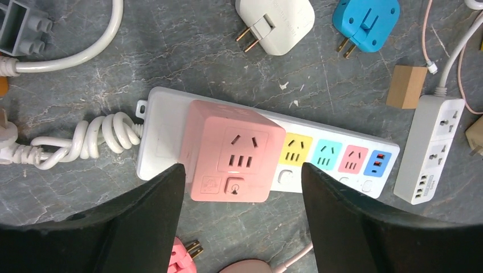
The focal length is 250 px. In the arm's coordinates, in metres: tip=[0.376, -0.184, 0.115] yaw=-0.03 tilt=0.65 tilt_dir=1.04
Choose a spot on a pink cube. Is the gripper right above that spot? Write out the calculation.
Pink cube: at (236, 159)
Going straight down, the gripper lands at: (234, 158)
Error right in the picture ≈ 0.002 m
Error up in the picture ≈ -0.001 m
Picture right, in the arm's axes = (cos(yaw), sin(yaw)) = (cos(-0.03), sin(-0.03)) = (1.000, -0.030)
Picture up, in the arm's axes = (-sin(yaw), cos(yaw)) = (0.030, 1.000)
Move = error right × picture right + error up × picture up = 0.002 × (1.000, -0.030) + (-0.001) × (0.030, 1.000) = (0.002, -0.001) m
New position = tip + move = (0.376, -0.184) + (0.002, -0.001) = (0.378, -0.185) m
Distance to move = √(0.002² + (-0.001)²) = 0.002 m
Lined up (within 0.02 m)? 0.002 < 0.02, so yes
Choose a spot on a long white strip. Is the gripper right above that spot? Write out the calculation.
Long white strip: at (165, 131)
Going straight down, the gripper lands at: (234, 158)
Error right in the picture ≈ -0.040 m
Error up in the picture ≈ 0.007 m
Picture right, in the arm's axes = (cos(yaw), sin(yaw)) = (cos(-0.03), sin(-0.03)) = (1.000, -0.030)
Picture up, in the arm's axes = (-sin(yaw), cos(yaw)) = (0.030, 1.000)
Move = error right × picture right + error up × picture up = -0.040 × (1.000, -0.030) + 0.007 × (0.030, 1.000) = (-0.040, 0.008) m
New position = tip + move = (0.376, -0.184) + (-0.040, 0.008) = (0.336, -0.176) m
Distance to move = √((-0.040)² + 0.008²) = 0.041 m
Lined up (within 0.02 m)? 0.041 ≥ 0.02, so no
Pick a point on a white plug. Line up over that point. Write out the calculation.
White plug: at (279, 23)
Going straight down, the gripper lands at: (234, 158)
Error right in the picture ≈ 0.066 m
Error up in the picture ≈ 0.092 m
Picture right, in the arm's axes = (cos(yaw), sin(yaw)) = (cos(-0.03), sin(-0.03)) = (1.000, -0.030)
Picture up, in the arm's axes = (-sin(yaw), cos(yaw)) = (0.030, 1.000)
Move = error right × picture right + error up × picture up = 0.066 × (1.000, -0.030) + 0.092 × (0.030, 1.000) = (0.069, 0.090) m
New position = tip + move = (0.376, -0.184) + (0.069, 0.090) = (0.445, -0.094) m
Distance to move = √(0.069² + 0.090²) = 0.113 m
Lined up before the move (within 0.02 m)? 0.113 ≥ 0.02, so no
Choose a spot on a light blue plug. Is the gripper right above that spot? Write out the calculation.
Light blue plug: at (367, 23)
Going straight down, the gripper lands at: (234, 158)
Error right in the picture ≈ 0.165 m
Error up in the picture ≈ 0.095 m
Picture right, in the arm's axes = (cos(yaw), sin(yaw)) = (cos(-0.03), sin(-0.03)) = (1.000, -0.030)
Picture up, in the arm's axes = (-sin(yaw), cos(yaw)) = (0.030, 1.000)
Move = error right × picture right + error up × picture up = 0.165 × (1.000, -0.030) + 0.095 × (0.030, 1.000) = (0.168, 0.090) m
New position = tip + move = (0.376, -0.184) + (0.168, 0.090) = (0.544, -0.094) m
Distance to move = √(0.168² + 0.090²) = 0.191 m
Lined up (within 0.02 m)? 0.191 ≥ 0.02, so no
